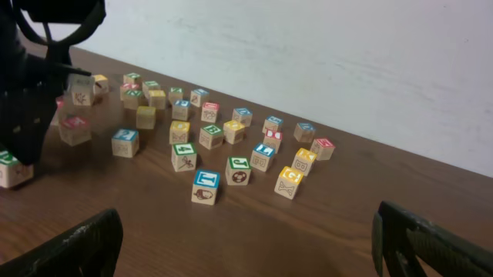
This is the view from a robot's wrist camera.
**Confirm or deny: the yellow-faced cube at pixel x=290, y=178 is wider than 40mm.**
no

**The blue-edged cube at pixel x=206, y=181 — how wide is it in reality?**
The real width of the blue-edged cube at pixel x=206, y=181 is roughly 29mm.

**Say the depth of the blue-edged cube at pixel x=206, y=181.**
The camera is separated from the blue-edged cube at pixel x=206, y=181 by 315mm.

